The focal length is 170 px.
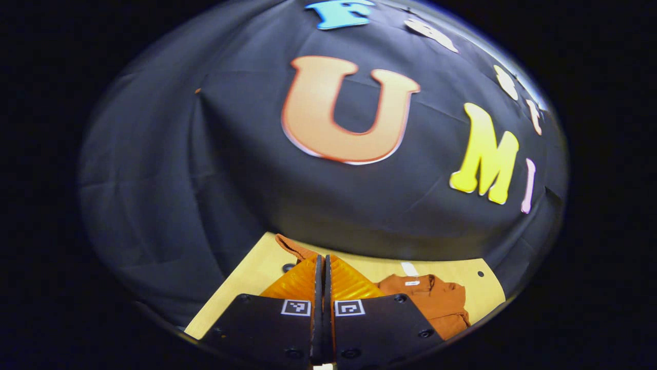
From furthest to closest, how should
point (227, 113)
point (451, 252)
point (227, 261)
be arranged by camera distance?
point (227, 261) → point (451, 252) → point (227, 113)

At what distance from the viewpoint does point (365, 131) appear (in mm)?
343

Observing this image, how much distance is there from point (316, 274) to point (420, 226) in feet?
1.380

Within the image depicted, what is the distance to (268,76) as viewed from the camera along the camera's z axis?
1.032 feet

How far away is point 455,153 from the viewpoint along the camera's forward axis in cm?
32.8

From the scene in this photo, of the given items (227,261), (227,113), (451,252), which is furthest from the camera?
(227,261)

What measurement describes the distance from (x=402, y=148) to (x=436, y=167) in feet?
0.366

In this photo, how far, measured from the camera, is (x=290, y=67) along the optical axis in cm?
30.6

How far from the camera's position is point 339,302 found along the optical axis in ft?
0.204

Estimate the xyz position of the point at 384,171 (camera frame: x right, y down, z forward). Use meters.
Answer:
(0.135, -0.045, 0.367)

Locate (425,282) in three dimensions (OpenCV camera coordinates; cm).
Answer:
(33.8, 36.7, 39.6)

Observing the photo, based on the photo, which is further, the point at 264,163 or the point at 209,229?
the point at 209,229

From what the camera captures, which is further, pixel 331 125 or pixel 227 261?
pixel 227 261

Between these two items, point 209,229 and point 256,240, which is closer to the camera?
point 209,229

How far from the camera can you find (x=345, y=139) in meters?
0.353

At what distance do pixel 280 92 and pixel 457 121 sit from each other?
0.472 m

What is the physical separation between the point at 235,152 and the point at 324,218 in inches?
12.79

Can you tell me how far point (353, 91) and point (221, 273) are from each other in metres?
0.874

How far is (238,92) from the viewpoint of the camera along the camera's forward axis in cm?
32.3

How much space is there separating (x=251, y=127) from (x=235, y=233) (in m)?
0.437

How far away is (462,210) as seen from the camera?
0.360 metres

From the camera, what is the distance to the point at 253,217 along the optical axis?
0.532 m

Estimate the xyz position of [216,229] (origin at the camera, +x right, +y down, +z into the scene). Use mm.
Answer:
(-405, 172, 489)
